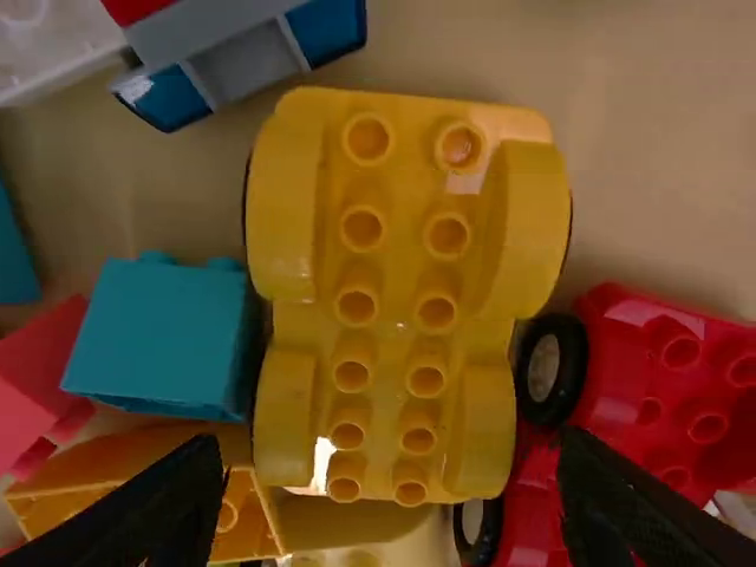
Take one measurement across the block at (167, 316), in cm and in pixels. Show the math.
Actual size ≈ 3.6 cm
Endpoints: (158, 413), (173, 261)
Size in the image = √((173 − 158)² + (413 − 261)²) = 153 px
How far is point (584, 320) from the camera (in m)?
0.10
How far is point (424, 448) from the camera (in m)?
0.10
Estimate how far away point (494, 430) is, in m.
0.10
